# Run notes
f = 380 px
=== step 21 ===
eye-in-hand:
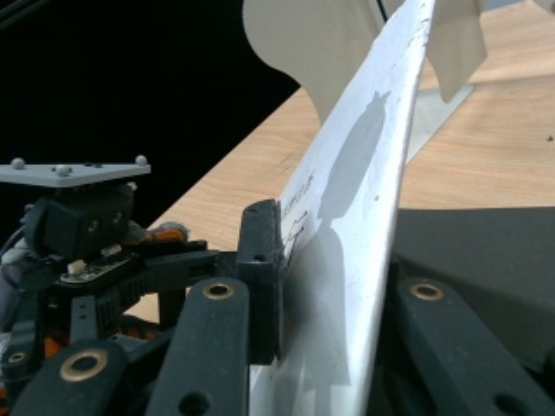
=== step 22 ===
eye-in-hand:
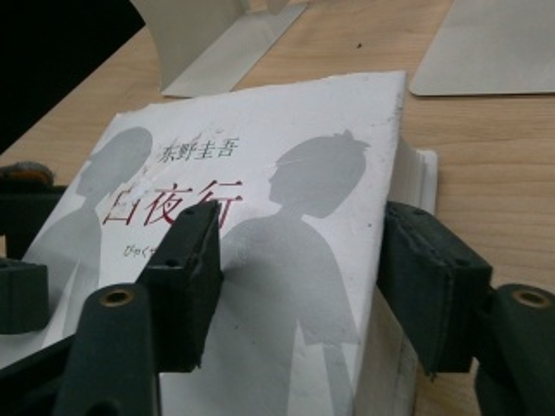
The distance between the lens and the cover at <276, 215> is 10.1 centimeters.
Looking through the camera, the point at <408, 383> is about 9.9 centimeters away.
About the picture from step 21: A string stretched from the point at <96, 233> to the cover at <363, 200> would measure 16.6 centimeters.
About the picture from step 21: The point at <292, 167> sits 41.3 centimeters from the camera.
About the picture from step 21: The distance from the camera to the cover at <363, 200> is 8.2 centimeters.
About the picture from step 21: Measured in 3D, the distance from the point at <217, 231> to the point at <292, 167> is 10.7 centimeters.
